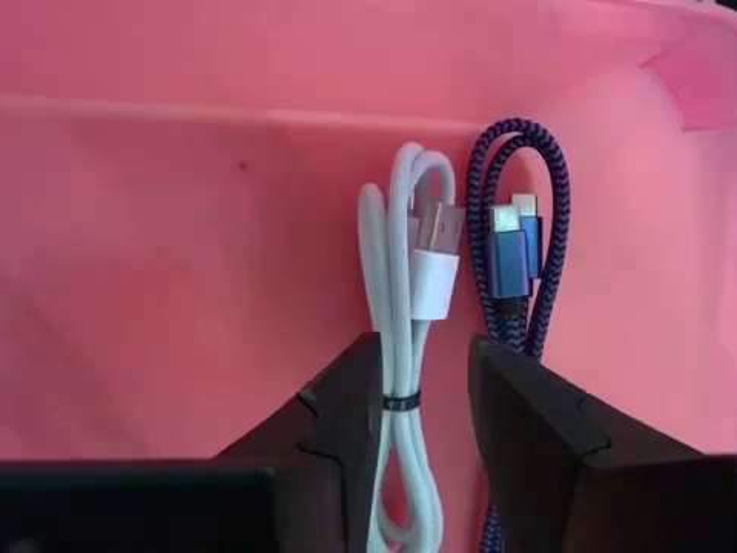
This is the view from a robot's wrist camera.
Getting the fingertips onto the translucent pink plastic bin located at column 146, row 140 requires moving 0.07 m to the left, 0.04 m up and 0.03 m forward.
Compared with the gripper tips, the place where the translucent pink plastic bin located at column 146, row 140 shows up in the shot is higher.
